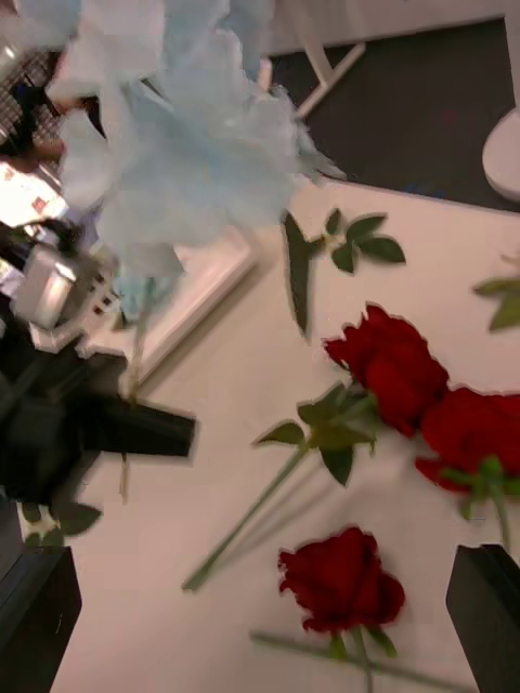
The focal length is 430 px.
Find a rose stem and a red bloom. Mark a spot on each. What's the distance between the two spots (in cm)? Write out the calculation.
Rose stem: at (260, 639), depth ~ 36.8 cm
Red bloom: at (463, 429), depth ~ 29.8 cm
Difference in the image plane ~ 24.3 cm
Depth difference = 36.8 - 29.8 = 7.0 cm
Distance = sqrt(difference in the image plane**2 + depth difference**2) = sqrt(24.3**2 + 7.0**2) = 25.3 cm
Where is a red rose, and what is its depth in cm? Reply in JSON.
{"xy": [346, 580], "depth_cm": 30.2}
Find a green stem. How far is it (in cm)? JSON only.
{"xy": [195, 580], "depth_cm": 43.3}
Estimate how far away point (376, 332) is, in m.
0.372
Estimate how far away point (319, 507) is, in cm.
40.2
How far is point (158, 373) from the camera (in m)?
0.662
